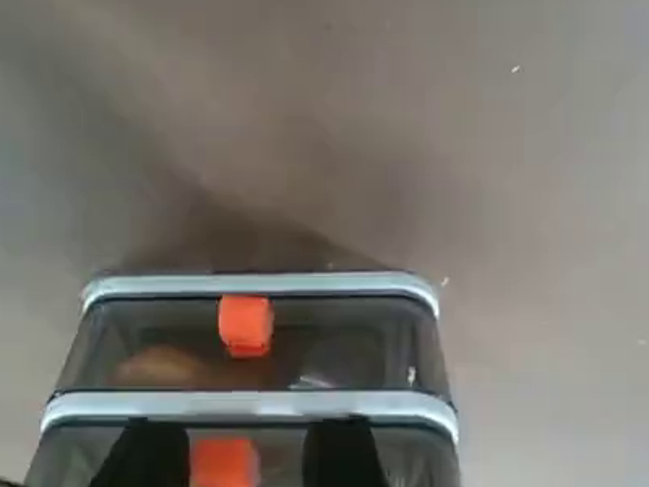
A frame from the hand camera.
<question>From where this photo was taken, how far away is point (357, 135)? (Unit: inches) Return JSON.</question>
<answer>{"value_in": 7.2}</answer>
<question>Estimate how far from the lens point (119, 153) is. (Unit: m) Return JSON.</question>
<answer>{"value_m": 0.188}</answer>
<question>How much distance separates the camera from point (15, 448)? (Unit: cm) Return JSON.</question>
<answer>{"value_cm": 31.8}</answer>
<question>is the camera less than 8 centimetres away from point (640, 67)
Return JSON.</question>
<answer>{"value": false}</answer>
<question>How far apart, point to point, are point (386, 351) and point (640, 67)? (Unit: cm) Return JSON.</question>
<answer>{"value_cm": 10.7}</answer>
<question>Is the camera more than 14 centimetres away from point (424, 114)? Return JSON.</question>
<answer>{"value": true}</answer>
